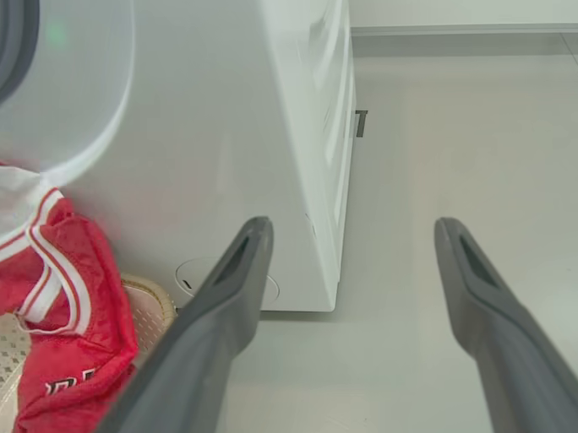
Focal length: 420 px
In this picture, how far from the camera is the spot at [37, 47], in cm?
28.7 cm, roughly.
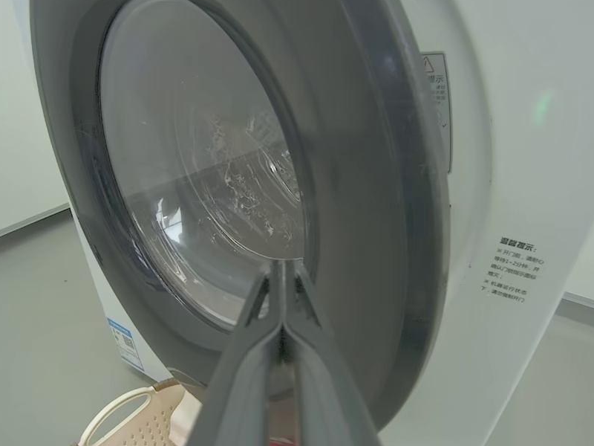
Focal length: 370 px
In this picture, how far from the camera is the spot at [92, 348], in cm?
69.5 cm, roughly.
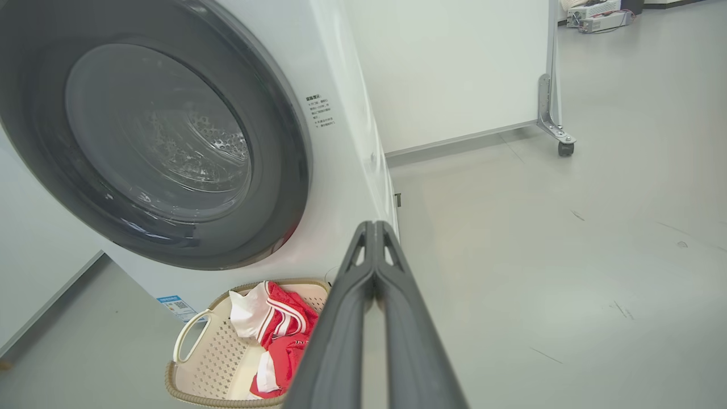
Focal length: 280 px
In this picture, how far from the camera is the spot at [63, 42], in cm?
31.7 cm, roughly.
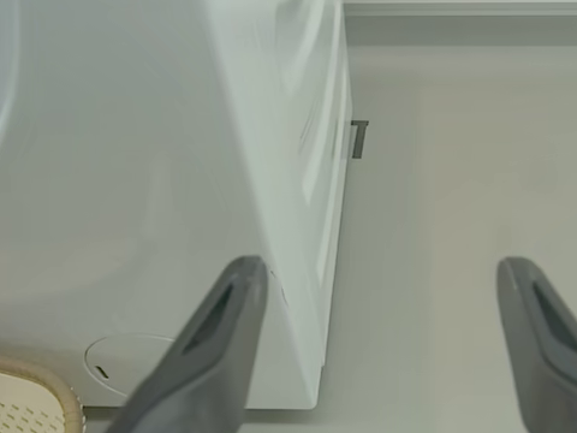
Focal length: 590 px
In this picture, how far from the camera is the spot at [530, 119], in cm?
75.7 cm, roughly.
